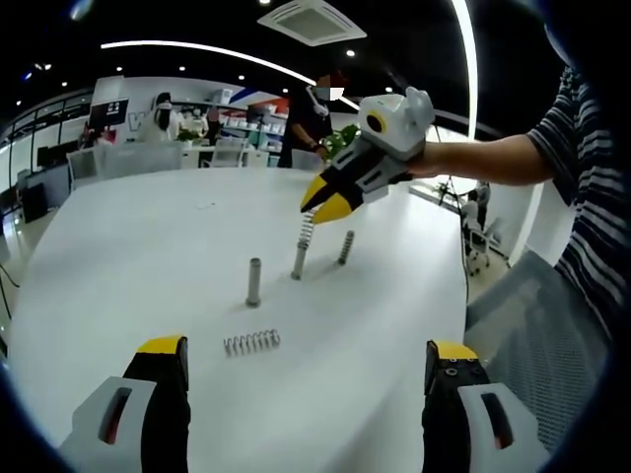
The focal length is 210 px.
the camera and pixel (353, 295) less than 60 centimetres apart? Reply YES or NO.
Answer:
YES
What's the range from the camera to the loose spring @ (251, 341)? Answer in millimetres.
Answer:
179 millimetres
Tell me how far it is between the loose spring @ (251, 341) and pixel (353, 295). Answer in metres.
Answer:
0.154 metres
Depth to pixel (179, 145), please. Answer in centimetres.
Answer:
85.4 centimetres
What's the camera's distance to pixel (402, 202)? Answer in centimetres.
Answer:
114.6 centimetres
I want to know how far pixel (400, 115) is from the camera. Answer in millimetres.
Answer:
162 millimetres
